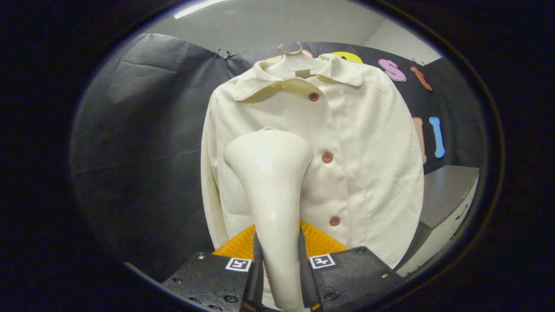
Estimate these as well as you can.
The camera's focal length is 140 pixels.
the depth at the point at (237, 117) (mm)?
210 mm.

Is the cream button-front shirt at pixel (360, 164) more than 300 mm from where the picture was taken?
No.

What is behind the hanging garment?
A black sheet-like backdrop is behind it, with some colourful shapes attached on the right.

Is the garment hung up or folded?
It is hung up and spread out facing the camera.

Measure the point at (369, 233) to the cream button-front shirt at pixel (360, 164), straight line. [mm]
125 mm.

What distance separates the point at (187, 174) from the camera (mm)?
383 mm.

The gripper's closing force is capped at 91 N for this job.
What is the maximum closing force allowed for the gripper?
91 N

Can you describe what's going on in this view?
A gripper with black and orange jaws is holding a smooth, cream-coloured object that is wide at the top and narrows toward the bottom. Behind it, a cream garment with reddish-brown buttons hangs in front of a black backdrop. Colourful letter-like shapes are visible on the right side.

